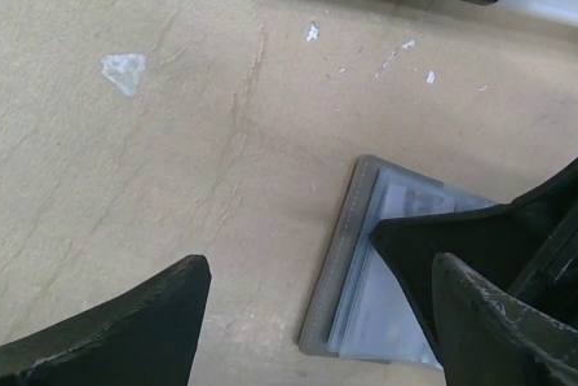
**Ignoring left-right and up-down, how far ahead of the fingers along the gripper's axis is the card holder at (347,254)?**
roughly 6.0 cm

